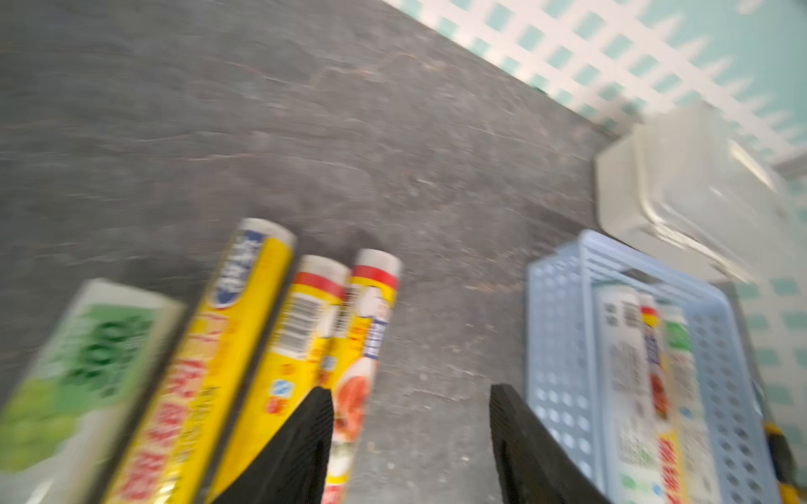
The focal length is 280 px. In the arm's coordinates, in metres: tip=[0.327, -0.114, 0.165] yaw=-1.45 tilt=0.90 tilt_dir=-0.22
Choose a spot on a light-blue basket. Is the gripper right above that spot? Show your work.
Light-blue basket: pixel (564, 380)
Going straight down, the gripper lands at: (331, 378)
Offset right in the picture ≈ 0.196 m
Offset up in the picture ≈ -0.003 m
Picture right, in the arm's axes = (cos(yaw), sin(yaw)) = (cos(-1.45), sin(-1.45)) = (0.121, -0.993)
Picture up, in the arm's axes = (-sin(yaw), cos(yaw)) = (0.993, 0.121)
Move = offset right · picture right + offset up · picture up = 0.196 · (0.121, -0.993) + (-0.003) · (0.993, 0.121) = (0.021, -0.195) m
New position = tip + move = (0.327, -0.114) + (0.021, -0.195) = (0.348, -0.309) m
Distance to move = √(0.021² + (-0.195)²) = 0.196 m
Lined up (within 0.02 m)? 0.196 ≥ 0.02, so no
